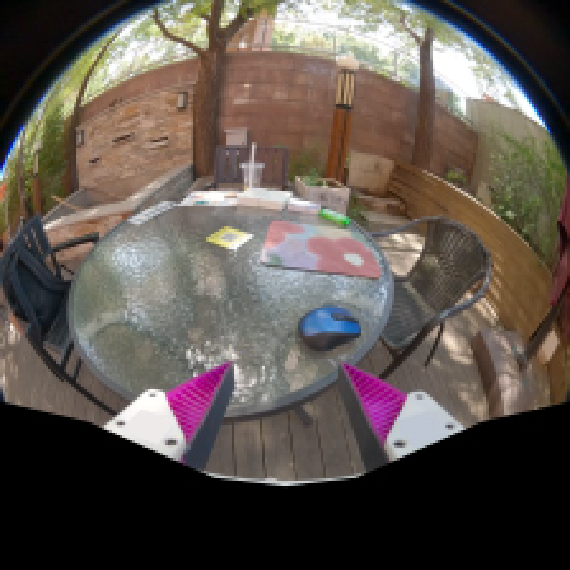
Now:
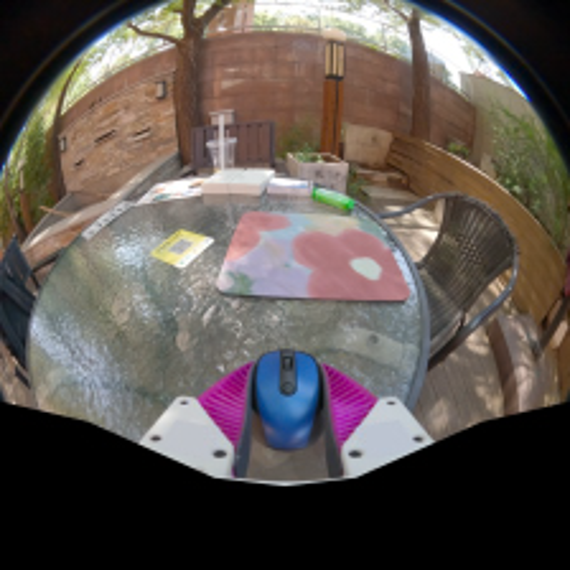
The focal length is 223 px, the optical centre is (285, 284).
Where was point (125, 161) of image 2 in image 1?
[141, 166]
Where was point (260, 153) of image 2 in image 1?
[274, 176]
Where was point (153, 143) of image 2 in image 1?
[170, 153]
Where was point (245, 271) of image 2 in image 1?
[278, 254]
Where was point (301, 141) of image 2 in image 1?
[308, 165]
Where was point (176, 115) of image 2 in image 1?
[194, 128]
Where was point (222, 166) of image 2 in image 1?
[250, 185]
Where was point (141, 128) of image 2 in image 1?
[159, 136]
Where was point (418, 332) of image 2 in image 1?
[384, 295]
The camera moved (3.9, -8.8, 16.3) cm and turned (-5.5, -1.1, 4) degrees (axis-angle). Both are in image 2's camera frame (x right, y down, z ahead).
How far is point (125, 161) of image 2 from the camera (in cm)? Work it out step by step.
In image 1: (141, 166)
Lens distortion: too large to triangulate
Depth by eye ≈ 228.9 cm
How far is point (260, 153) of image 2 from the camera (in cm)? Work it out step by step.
In image 1: (274, 176)
Lens distortion: too large to triangulate
Depth by eye ≈ 109.1 cm
